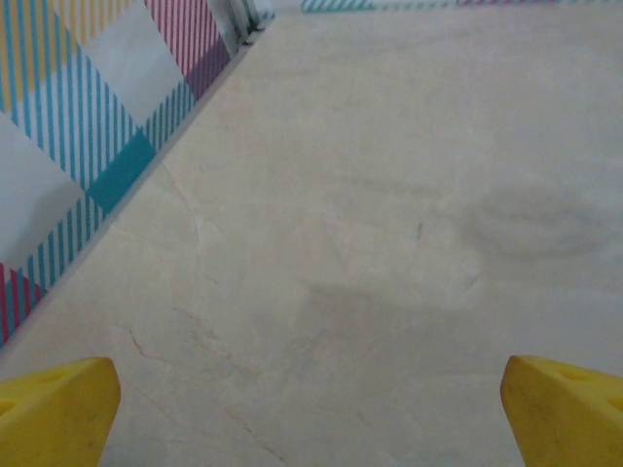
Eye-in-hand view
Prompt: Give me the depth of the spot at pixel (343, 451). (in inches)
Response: 6.6 inches

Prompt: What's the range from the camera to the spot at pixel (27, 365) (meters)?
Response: 0.235 meters

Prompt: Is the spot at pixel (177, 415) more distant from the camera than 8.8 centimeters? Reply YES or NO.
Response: YES

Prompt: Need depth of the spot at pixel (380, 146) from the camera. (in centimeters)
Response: 27.2 centimeters

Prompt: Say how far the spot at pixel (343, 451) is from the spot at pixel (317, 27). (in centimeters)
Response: 38.4 centimeters

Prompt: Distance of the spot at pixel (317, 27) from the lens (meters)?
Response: 0.394 meters

